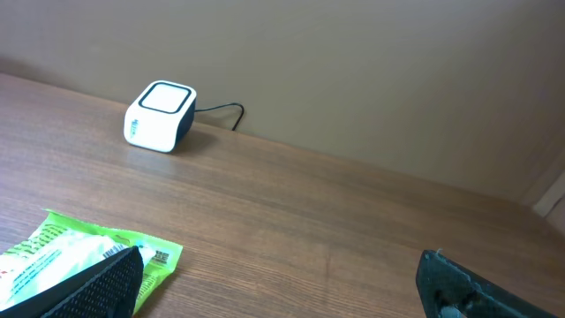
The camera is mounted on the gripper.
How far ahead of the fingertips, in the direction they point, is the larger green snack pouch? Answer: 12.4 cm
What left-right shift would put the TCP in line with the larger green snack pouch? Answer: Left by 18.7 cm
